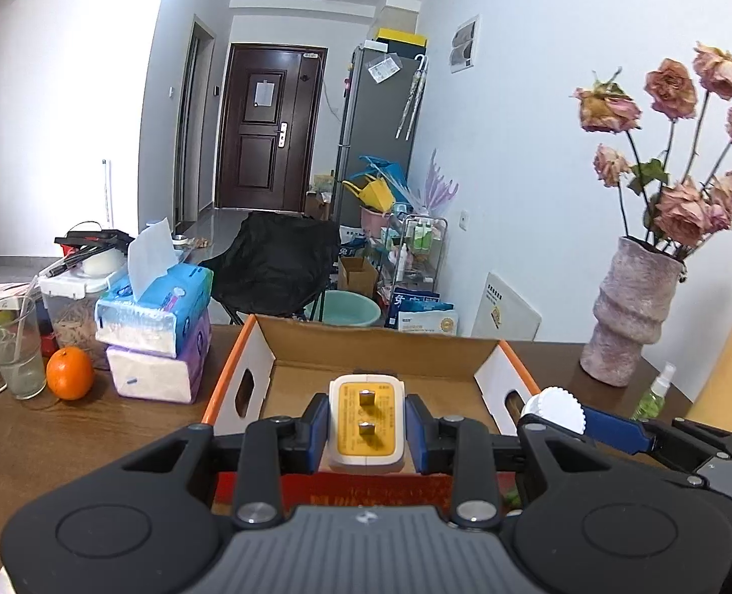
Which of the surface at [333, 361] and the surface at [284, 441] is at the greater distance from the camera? The surface at [333, 361].
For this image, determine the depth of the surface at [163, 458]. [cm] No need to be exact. 8 cm.
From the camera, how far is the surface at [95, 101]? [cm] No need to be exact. 181 cm.
